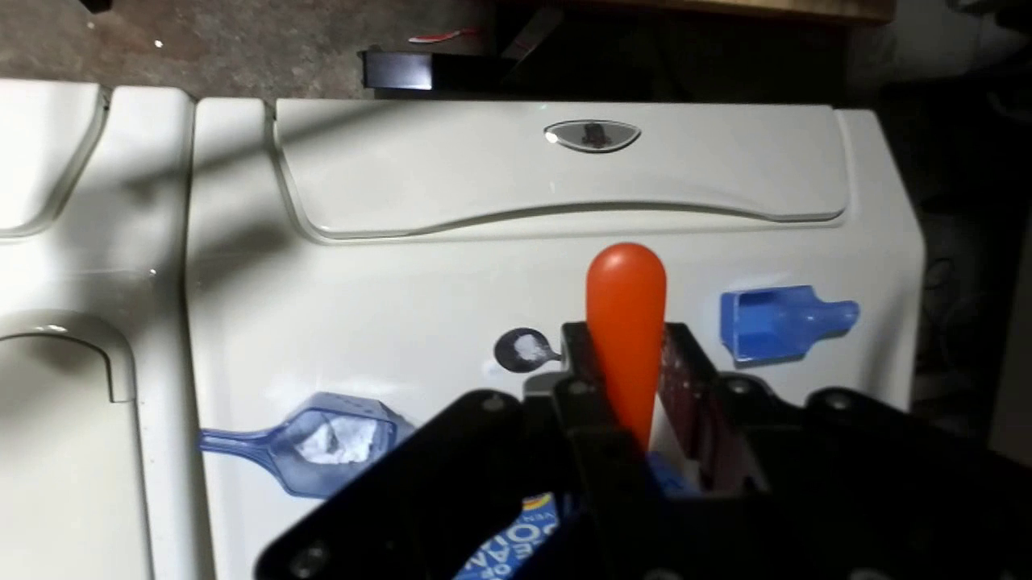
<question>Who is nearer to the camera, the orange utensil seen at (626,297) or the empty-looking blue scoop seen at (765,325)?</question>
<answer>The orange utensil</answer>
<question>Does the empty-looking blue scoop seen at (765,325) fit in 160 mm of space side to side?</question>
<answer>Yes</answer>
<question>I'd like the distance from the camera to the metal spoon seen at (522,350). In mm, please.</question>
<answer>511 mm</answer>
